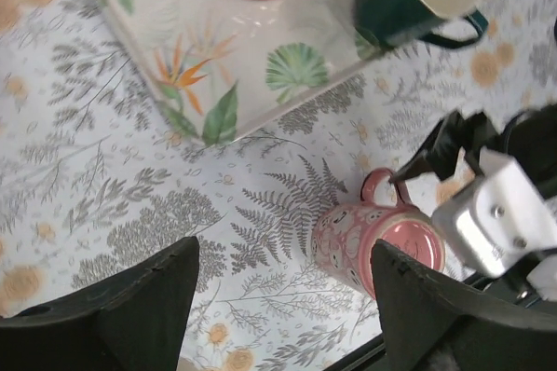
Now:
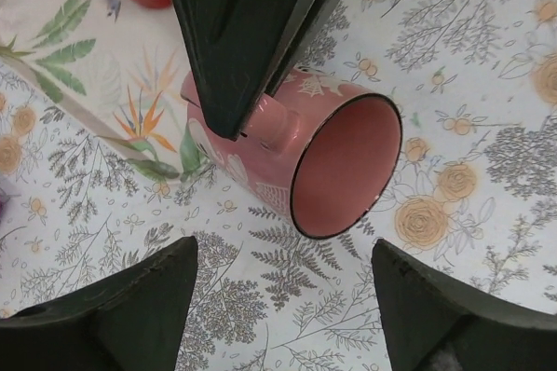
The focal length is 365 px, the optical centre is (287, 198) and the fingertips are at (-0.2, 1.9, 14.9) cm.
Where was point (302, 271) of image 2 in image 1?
[263, 251]
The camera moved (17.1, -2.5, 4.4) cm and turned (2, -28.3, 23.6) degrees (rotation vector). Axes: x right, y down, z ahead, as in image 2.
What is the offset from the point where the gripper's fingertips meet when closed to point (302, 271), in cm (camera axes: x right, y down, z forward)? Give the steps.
In image 1: (263, 251)
Lens distortion: small
Corrected for the turn = (263, 251) rotated by (-2, 28.3, -23.6) degrees = (479, 236)
Disparity in x = 479 − 302 = 177 px
Pixels from centre = 479 − 287 = 192 px
Depth = (focal length × move right − pixels from centre × move ahead) / disparity = (365 × 17.1 − 192 × 4.4) / 177 = (6241.5 − 844.8) / 177 = 5396.7 / 177 = 30.5 cm
Right of the camera = (x − centre x) × depth / focal length = (302 − 287) × 30.5 / 365 = 1.3 cm
Down from the camera = (y − centre y) × depth / focal length = (271 − 198) × 30.5 / 365 = 6.1 cm
From the fingertips = (right, down, depth) − fingertips = (1.3, 6.1, 30.5) − (-0.2, 1.9, 14.9) = (1.5, 4.2, 15.6) cm
Between the fingers? no
